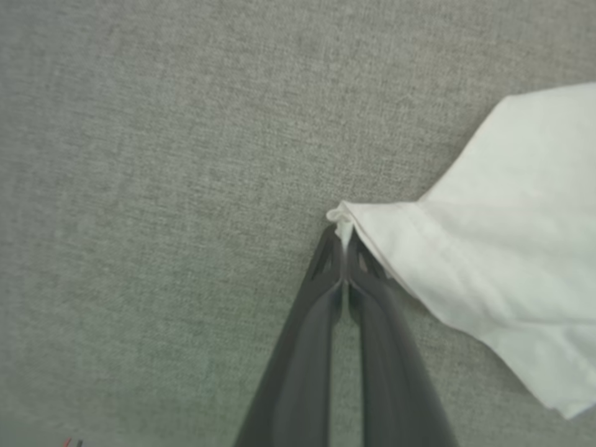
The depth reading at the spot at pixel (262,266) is 0.10 metres.
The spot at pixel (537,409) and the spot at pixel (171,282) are 0.13 metres apart.
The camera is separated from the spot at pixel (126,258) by 0.10 metres.
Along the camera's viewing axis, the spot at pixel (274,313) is 0.10 metres out.
